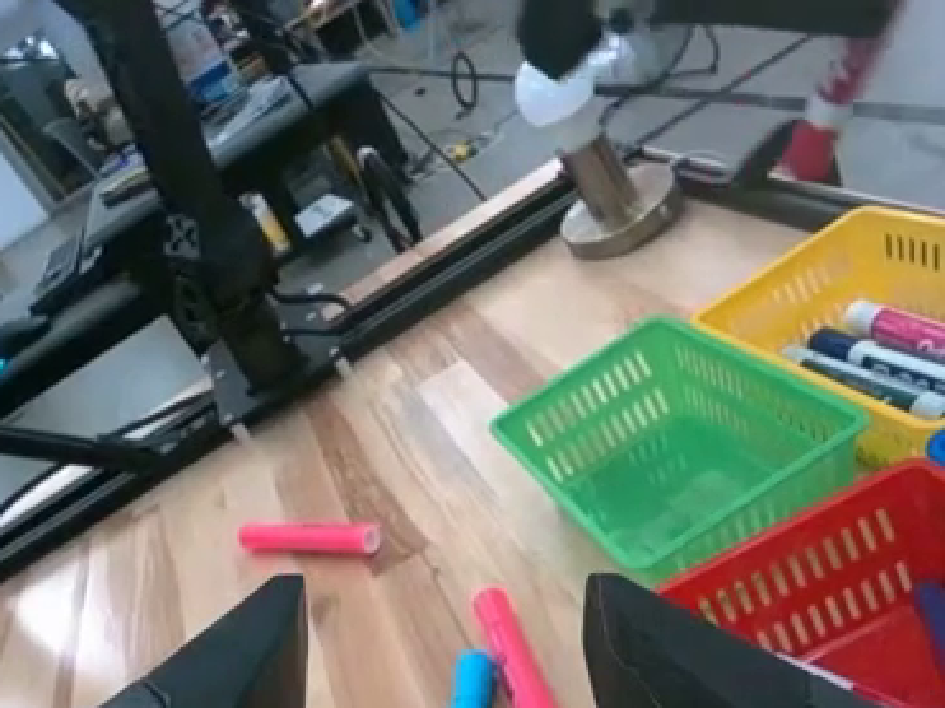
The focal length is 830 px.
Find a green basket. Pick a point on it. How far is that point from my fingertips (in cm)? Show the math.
Where the fingertips would meet: pixel (447, 600), depth ≈ 10.9 cm
Green basket: pixel (678, 441), depth ≈ 44.7 cm
Forward = object depth − fingertip depth = 44.7 − 10.9 = 33.8 cm
Right of the fingertips ≈ 15.8 cm
Down from the fingertips ≈ -2.8 cm
Total distance = √(forward² + right² + down²) = √(33.8² + 15.8² + (-2.8)²) = 37.4 cm
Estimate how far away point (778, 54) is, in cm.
309.3
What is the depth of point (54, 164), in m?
4.316
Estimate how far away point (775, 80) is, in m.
2.923
